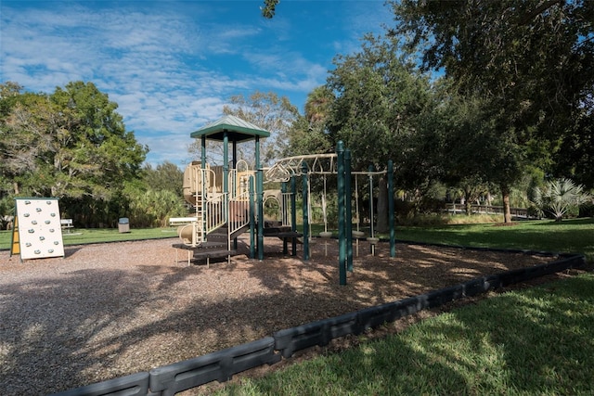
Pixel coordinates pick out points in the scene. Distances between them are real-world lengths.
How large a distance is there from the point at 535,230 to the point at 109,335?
56.3 ft

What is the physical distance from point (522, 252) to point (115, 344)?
8.99 metres

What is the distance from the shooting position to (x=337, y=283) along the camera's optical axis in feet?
20.0

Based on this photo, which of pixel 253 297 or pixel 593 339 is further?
pixel 253 297

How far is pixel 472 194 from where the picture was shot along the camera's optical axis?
36.0 meters

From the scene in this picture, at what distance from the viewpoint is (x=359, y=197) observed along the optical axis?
937 inches

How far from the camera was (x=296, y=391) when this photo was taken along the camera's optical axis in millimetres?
2525

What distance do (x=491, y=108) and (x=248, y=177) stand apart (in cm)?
707

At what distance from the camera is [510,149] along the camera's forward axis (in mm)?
15375

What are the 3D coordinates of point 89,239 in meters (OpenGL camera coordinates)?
(-8.79, -1.77, -15.44)

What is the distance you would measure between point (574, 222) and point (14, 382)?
24242 millimetres

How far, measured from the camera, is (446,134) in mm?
14617

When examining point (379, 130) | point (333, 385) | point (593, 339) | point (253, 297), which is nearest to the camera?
point (333, 385)

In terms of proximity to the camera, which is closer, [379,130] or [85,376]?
[85,376]

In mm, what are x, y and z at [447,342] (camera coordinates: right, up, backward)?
(1375, -1320, -3320)

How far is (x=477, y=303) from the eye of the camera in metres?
4.64

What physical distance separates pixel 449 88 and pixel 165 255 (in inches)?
364

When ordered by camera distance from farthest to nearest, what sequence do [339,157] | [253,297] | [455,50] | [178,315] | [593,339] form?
[455,50], [339,157], [253,297], [178,315], [593,339]

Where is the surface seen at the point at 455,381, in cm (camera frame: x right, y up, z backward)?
(114, -133, -263)

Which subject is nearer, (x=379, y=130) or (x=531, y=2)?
(x=531, y=2)

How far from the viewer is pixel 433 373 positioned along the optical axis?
274 centimetres

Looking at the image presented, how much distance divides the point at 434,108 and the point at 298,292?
12.1m

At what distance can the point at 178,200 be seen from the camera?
84.7 feet
